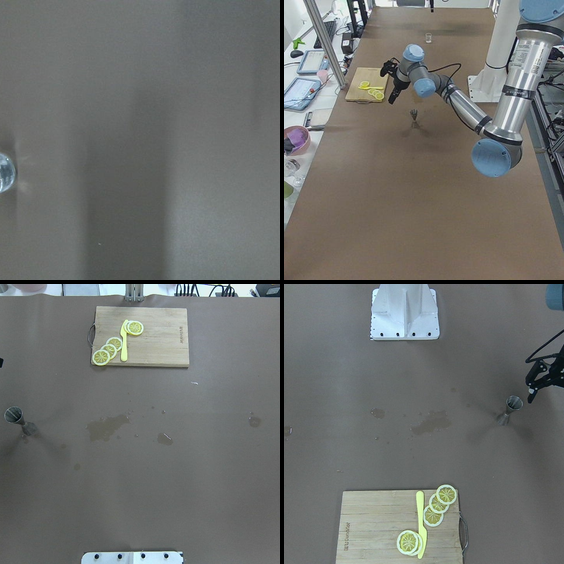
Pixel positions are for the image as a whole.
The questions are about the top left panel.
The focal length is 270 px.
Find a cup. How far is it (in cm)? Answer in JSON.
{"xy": [2, 172], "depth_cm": 27.9}
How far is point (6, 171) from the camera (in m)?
0.284
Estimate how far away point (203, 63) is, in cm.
27.4
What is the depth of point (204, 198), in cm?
28.5
